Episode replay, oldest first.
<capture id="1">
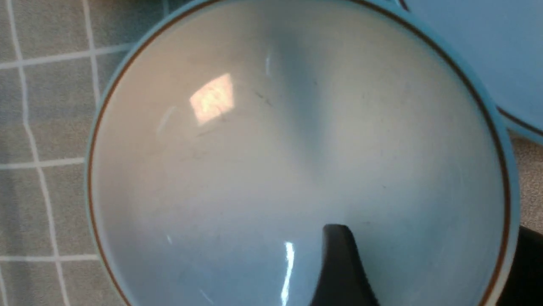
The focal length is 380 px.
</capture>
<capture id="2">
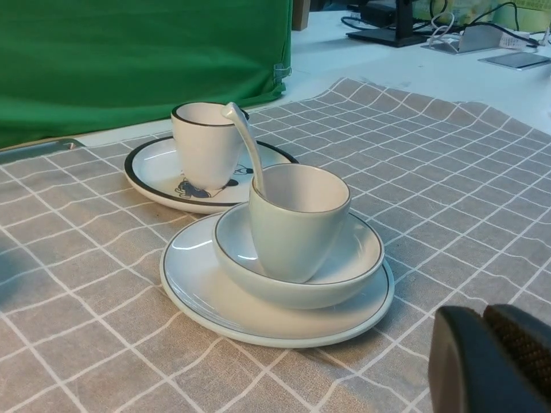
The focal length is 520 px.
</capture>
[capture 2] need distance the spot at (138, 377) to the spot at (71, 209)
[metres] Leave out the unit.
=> 0.223
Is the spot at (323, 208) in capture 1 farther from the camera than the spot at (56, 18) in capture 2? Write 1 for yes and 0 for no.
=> 0
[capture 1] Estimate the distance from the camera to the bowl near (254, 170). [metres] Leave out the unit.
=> 0.153
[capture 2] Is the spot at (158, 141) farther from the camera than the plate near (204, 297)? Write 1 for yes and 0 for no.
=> 1
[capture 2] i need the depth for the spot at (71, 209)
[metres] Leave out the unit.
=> 0.486
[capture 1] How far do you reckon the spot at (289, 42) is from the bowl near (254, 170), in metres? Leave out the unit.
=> 0.051
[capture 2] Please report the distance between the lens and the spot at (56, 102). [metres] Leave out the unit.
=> 0.626
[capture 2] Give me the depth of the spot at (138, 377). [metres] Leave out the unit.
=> 0.318
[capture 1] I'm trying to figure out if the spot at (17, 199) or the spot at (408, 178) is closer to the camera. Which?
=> spot at (408, 178)
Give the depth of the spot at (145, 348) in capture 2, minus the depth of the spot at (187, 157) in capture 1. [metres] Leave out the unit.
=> 0.182
